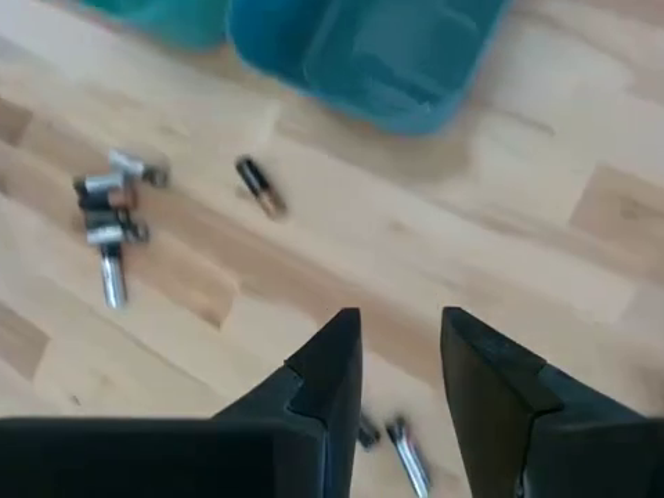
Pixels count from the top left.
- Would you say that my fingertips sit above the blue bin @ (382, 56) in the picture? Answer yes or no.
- No.
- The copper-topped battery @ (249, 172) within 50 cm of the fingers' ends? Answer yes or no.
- Yes.
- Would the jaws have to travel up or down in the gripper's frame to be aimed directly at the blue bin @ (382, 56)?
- Up.
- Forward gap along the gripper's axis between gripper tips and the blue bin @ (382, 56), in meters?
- Approximately 0.243 m.
